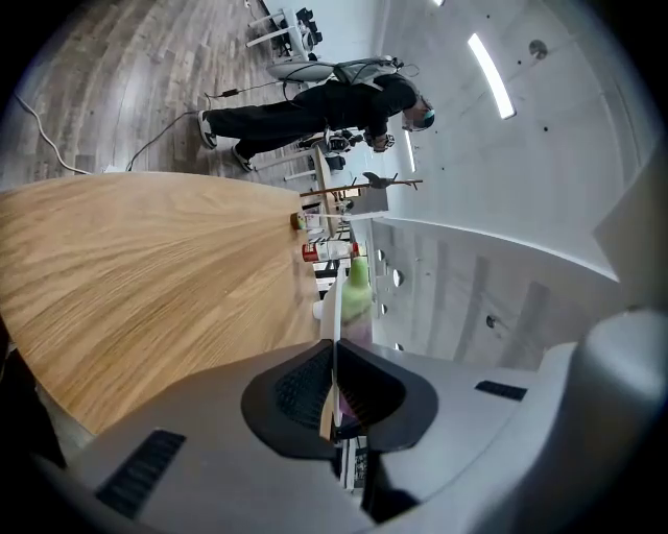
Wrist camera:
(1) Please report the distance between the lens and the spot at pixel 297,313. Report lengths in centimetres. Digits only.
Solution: 51
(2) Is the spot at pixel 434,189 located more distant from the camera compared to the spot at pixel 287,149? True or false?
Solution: true
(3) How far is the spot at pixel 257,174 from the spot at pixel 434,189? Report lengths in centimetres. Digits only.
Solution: 481
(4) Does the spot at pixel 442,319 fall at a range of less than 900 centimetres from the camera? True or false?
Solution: true
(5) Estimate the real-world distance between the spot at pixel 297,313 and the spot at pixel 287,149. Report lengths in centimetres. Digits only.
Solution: 322
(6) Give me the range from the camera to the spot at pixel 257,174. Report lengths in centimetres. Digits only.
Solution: 156
